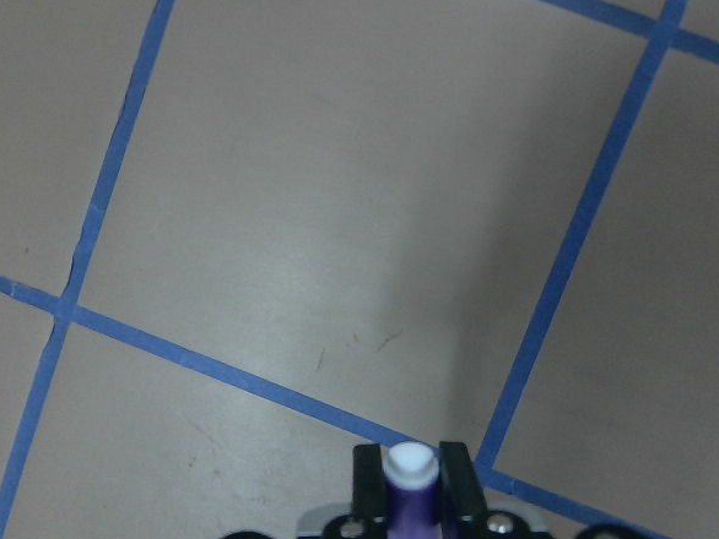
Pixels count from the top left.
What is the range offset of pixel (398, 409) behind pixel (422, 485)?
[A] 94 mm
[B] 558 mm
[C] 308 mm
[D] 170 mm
D
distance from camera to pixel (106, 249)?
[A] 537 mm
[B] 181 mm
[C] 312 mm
C
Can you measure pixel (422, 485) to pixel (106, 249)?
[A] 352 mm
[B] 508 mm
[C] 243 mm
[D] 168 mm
C
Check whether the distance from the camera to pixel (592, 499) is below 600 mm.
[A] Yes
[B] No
A
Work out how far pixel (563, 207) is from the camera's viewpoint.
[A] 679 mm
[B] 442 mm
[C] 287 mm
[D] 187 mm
C
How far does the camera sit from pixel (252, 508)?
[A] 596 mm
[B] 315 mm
B
